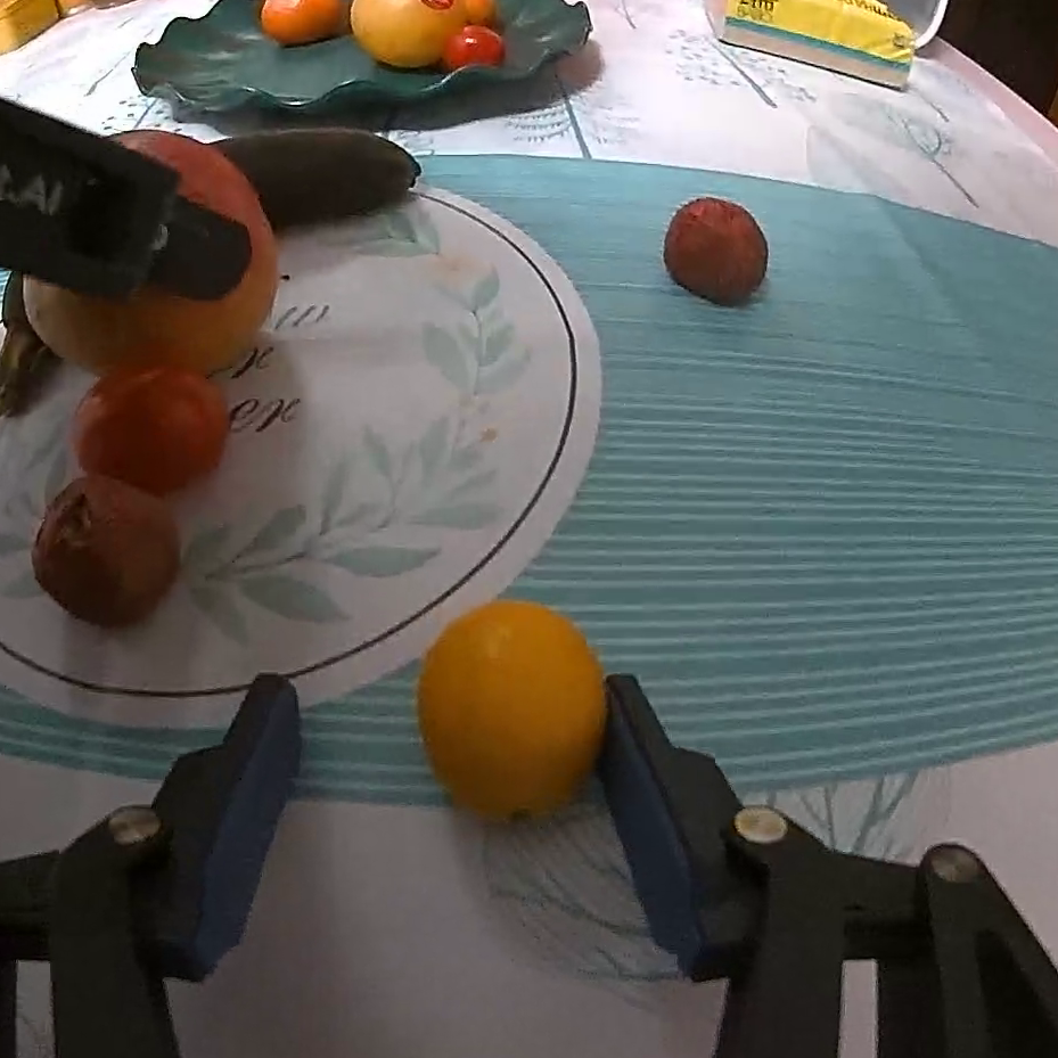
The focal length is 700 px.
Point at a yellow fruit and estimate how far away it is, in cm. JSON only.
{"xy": [508, 688], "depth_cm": 10.2}
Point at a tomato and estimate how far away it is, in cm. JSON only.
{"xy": [154, 426], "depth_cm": 14.1}
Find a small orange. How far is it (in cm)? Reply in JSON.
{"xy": [305, 9], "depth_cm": 30.6}
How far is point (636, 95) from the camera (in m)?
0.289
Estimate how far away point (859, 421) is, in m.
0.168
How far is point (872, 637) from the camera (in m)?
0.134
